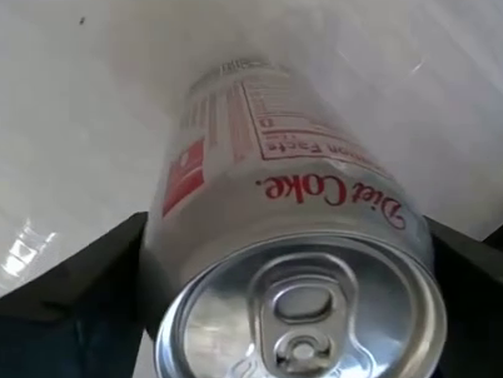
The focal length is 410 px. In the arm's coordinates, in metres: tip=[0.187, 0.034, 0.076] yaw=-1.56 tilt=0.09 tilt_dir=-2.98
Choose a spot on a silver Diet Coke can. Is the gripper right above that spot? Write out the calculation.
Silver Diet Coke can: at (285, 242)
Going straight down, the gripper lands at: (286, 232)
Error right in the picture: about -0.004 m
Error up in the picture: about 0.021 m, ignoring height (the point only appears below the landing spot because of the viewpoint)
Picture right, in the arm's axes = (cos(yaw), sin(yaw)) = (cos(-1.56), sin(-1.56)) = (0.011, -1.000)
Picture up, in the arm's axes = (-sin(yaw), cos(yaw)) = (1.000, 0.011)
Move = error right * picture right + error up * picture up = -0.004 * (0.011, -1.000) + 0.021 * (1.000, 0.011) = (0.021, 0.004) m
Target = tip + move = (0.187, 0.034) + (0.021, 0.004) = (0.208, 0.038) m
Length of the move = sqrt(0.021^2 + 0.004^2) = 0.021 m
Lined up (within 0.02 m)? 0.021 >= 0.02, so no
